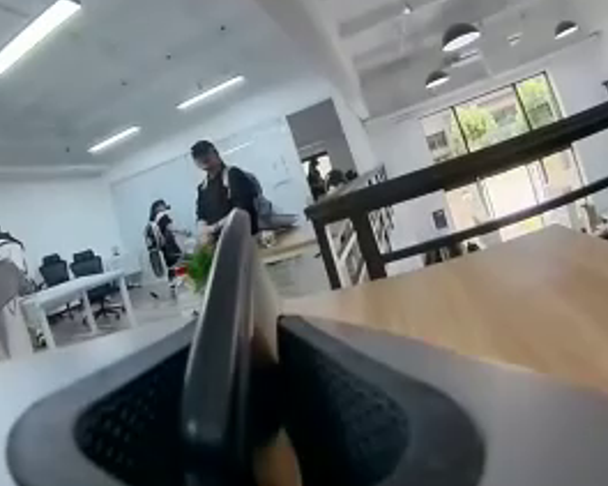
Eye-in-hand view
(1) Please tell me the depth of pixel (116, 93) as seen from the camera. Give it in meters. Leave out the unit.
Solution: 5.54
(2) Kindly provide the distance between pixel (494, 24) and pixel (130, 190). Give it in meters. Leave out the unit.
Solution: 8.53
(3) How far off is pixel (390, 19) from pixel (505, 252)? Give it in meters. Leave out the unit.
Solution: 5.88
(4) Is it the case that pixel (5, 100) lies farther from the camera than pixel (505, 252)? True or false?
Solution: true
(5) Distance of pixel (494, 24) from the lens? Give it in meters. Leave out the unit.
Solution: 6.06
